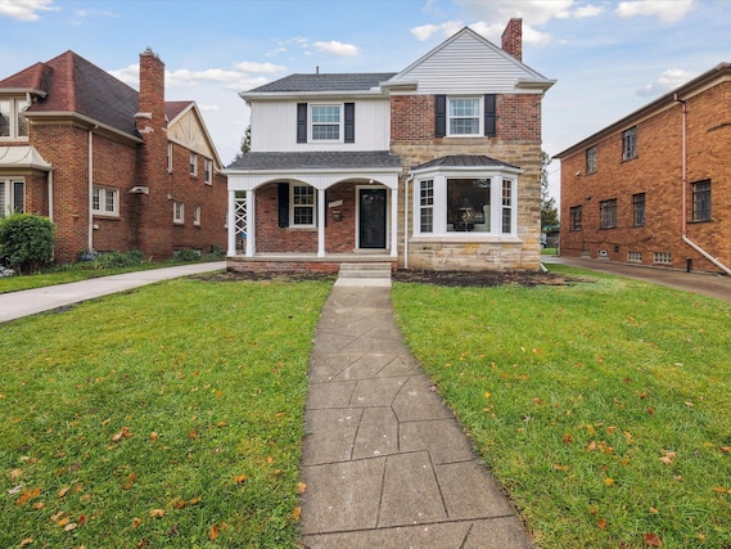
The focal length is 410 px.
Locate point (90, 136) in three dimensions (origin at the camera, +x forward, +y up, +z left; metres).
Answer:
(15.25, 5.05, 10.08)

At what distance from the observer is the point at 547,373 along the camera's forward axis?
4.08 meters

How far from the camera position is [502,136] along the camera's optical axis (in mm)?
13032

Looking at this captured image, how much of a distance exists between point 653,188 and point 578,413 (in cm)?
1678

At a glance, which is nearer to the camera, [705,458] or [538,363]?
[705,458]

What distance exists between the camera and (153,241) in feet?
58.6

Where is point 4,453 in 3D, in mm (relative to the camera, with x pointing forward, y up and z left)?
(2911, -1244, 2512)

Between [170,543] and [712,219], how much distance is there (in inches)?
658

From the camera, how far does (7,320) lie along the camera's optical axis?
258 inches

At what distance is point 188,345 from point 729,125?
1641 centimetres

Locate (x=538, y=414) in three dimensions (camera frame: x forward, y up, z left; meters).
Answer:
(3.30, -1.15, -1.43)

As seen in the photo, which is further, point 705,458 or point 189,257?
point 189,257

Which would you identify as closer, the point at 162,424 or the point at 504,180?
the point at 162,424

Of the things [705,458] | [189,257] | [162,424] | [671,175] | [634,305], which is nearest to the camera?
[705,458]

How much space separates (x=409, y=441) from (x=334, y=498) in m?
0.80

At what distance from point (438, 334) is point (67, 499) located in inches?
160

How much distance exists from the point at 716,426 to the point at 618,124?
1923cm

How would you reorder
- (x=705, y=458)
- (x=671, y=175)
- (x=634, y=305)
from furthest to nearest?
(x=671, y=175) → (x=634, y=305) → (x=705, y=458)

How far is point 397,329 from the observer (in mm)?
5926

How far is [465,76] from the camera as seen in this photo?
13037mm

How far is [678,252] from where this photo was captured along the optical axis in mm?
14590

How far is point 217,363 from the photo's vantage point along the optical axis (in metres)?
4.49

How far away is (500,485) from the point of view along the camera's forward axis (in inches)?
99.5
